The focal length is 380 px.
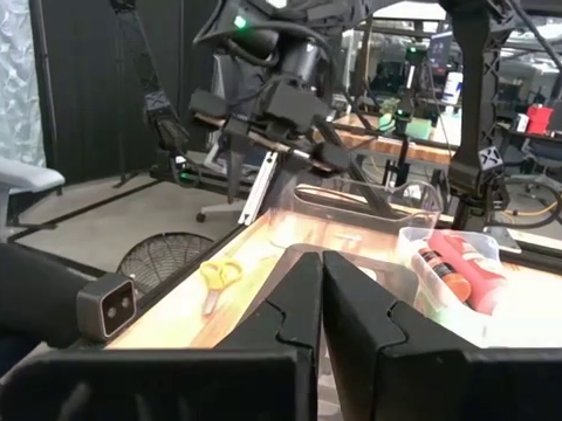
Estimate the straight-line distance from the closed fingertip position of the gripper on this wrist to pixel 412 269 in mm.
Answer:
372

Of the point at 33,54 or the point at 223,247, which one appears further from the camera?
the point at 33,54

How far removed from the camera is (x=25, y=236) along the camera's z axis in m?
2.179

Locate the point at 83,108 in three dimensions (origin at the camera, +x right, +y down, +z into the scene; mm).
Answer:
(-1426, -743, 2783)

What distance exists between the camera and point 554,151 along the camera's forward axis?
3449 millimetres

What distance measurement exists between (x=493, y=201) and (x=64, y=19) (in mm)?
2840

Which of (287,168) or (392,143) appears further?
(392,143)

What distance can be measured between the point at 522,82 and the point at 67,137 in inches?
164.76

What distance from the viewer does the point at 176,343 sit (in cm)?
37.1

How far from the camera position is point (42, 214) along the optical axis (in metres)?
2.452

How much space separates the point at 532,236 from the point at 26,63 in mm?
2654

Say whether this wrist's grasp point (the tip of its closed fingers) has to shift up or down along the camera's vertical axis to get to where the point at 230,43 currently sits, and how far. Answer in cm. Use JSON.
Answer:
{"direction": "up", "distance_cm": 19.3}

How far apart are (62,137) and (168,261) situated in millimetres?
2032

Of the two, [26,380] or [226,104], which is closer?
[26,380]

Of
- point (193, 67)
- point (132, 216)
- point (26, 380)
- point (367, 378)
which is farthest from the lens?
point (193, 67)

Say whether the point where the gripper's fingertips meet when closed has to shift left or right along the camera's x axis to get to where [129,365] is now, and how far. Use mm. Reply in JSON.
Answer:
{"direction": "left", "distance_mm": 28}

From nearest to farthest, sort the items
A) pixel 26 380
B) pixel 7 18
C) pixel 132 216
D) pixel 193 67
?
1. pixel 26 380
2. pixel 7 18
3. pixel 132 216
4. pixel 193 67

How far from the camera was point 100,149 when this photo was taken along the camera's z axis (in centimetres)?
299.5

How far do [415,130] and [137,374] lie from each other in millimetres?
1818

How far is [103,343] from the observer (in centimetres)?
35.4

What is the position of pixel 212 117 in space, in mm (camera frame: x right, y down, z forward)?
(-70, -96, 393)

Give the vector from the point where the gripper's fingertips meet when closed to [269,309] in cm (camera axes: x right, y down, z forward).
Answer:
(-1.6, 0.0, -3.7)

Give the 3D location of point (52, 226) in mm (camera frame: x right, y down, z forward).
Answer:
(-1385, 95, 2336)

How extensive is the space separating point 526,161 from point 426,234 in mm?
3737

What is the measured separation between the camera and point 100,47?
276.0 cm

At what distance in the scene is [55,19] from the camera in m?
2.437

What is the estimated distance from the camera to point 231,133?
397mm
